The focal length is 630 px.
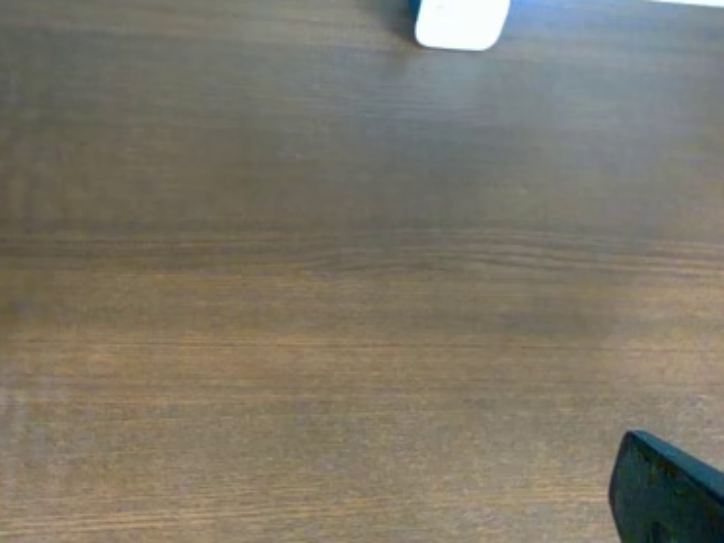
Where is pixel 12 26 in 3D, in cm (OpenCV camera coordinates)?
(-32.3, -22.7, 54.6)

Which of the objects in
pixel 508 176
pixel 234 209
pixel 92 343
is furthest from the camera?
pixel 508 176

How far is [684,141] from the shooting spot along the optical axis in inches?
25.22

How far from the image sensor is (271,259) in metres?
0.454

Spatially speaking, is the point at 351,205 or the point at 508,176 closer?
the point at 351,205

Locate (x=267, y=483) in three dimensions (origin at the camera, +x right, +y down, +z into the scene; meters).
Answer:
(-0.055, 0.122, 0.363)

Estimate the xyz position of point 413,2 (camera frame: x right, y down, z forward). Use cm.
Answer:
(5.3, -27.9, 65.2)

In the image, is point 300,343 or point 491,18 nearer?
point 300,343

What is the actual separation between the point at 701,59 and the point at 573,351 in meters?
0.471

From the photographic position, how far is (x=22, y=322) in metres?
0.385

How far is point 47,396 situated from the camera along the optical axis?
0.362 metres

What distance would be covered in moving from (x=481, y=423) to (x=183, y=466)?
0.188 meters

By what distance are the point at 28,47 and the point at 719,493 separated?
61.2 cm

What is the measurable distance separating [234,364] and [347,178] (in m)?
0.194

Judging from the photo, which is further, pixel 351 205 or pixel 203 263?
pixel 351 205

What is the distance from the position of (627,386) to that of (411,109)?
298 mm

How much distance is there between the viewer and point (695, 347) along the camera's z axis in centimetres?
49.0

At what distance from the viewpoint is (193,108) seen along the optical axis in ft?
1.741

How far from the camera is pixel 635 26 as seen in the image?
0.760m

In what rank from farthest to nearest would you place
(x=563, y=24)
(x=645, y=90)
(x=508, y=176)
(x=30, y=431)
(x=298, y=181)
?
1. (x=563, y=24)
2. (x=645, y=90)
3. (x=508, y=176)
4. (x=298, y=181)
5. (x=30, y=431)

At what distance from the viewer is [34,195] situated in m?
0.442

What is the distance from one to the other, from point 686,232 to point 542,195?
5.01 inches

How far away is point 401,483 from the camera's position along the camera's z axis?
15.00 inches
